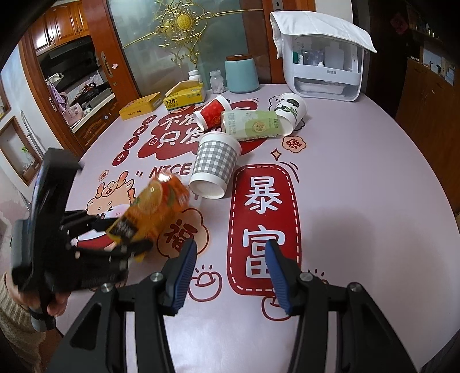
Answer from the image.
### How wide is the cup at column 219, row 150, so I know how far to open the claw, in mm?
57

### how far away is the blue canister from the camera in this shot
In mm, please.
446

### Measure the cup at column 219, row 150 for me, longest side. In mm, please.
104

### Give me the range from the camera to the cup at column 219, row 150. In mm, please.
245

